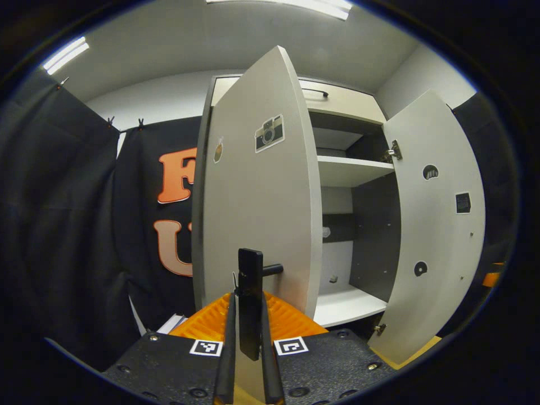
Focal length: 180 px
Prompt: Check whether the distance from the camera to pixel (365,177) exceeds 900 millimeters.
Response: No

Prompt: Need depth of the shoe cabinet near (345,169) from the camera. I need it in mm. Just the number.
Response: 448

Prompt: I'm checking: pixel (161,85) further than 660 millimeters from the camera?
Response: Yes

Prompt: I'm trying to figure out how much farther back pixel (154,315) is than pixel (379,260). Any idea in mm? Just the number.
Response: 202

